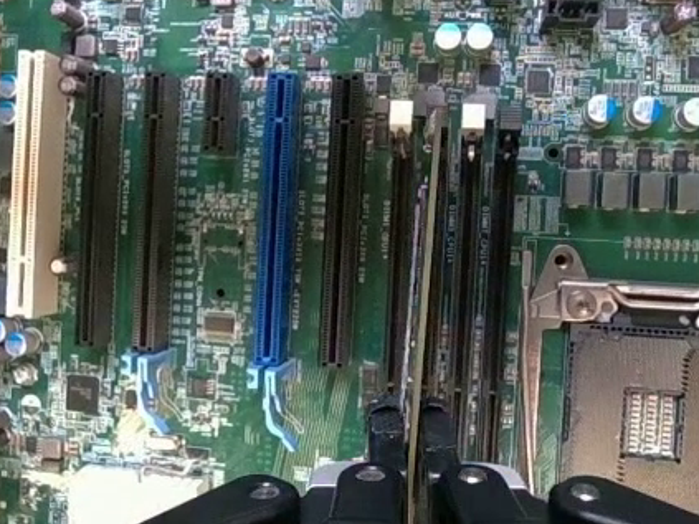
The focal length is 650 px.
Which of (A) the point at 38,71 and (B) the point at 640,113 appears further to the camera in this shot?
(A) the point at 38,71

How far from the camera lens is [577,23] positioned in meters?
0.187

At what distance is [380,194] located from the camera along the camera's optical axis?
202 mm

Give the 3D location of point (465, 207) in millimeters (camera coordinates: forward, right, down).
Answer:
(195, 35, -16)

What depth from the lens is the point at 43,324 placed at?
0.731 ft

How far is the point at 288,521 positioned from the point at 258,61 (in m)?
0.148

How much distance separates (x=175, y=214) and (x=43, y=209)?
4.2 centimetres

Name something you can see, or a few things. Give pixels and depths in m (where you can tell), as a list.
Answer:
- processor socket (655, 400): 0.190 m
- ram (423, 268)

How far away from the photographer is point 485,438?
0.647ft

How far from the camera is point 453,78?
0.649 feet

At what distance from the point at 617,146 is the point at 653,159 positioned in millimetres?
11

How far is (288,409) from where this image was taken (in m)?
0.210

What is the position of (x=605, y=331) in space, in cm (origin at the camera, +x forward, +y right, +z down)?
(19.1, 7.5, 2.0)

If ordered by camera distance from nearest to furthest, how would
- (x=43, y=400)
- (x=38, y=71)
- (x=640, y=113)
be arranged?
(x=640, y=113) < (x=38, y=71) < (x=43, y=400)

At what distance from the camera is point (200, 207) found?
0.697ft

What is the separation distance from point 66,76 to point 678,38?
19.0 cm

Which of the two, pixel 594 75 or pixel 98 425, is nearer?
pixel 594 75

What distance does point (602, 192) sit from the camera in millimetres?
187
